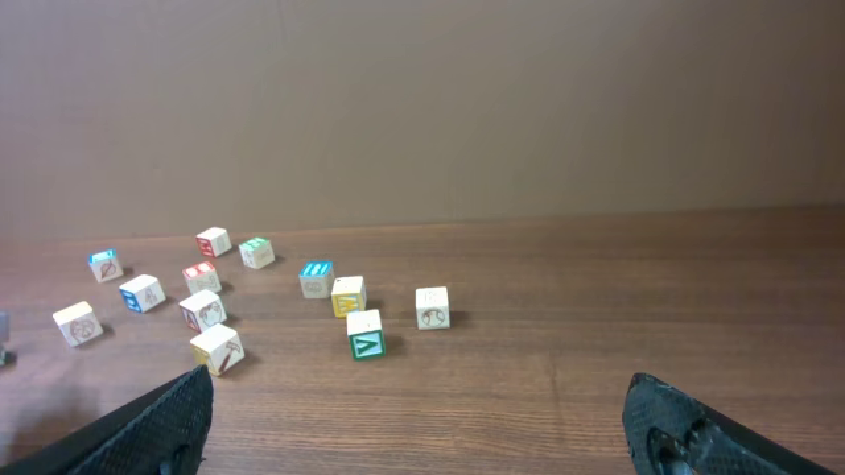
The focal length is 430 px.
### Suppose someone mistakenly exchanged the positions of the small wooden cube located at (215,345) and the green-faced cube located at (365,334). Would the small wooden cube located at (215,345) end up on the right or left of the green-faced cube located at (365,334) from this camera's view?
Right

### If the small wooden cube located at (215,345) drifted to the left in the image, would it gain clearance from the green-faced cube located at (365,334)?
Yes

